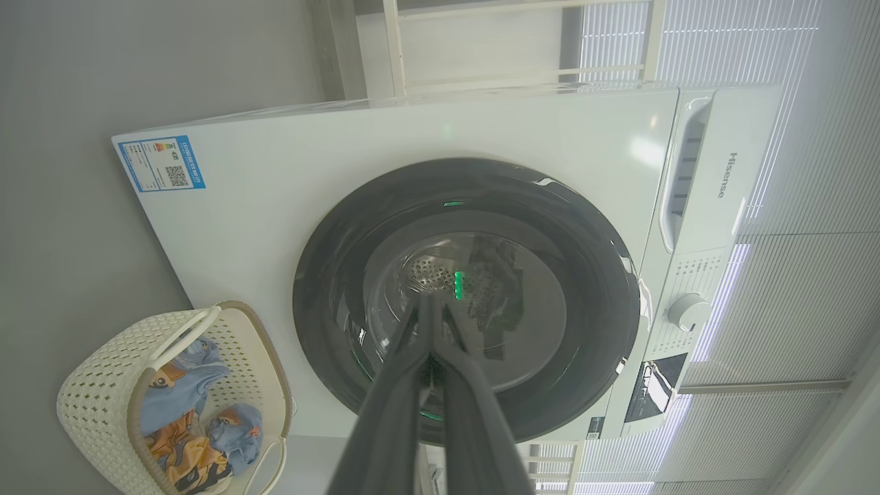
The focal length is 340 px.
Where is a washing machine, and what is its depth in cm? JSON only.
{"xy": [542, 200], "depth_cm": 39.0}
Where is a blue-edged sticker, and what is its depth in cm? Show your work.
Location: (160, 159)
Endpoints: (158, 139), (164, 190)
Span in the image = √((164 - 158)² + (190 - 139)²) = 51 px
True span ≈ 6.6 cm
Distance from the camera = focal length · true span / span in the image = 340 · 6.6 / 51 = 44.0 cm
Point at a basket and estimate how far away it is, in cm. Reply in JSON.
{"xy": [105, 386], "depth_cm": 35.2}
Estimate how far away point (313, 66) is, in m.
1.06
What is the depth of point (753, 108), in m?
0.36
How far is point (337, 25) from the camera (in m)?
1.03
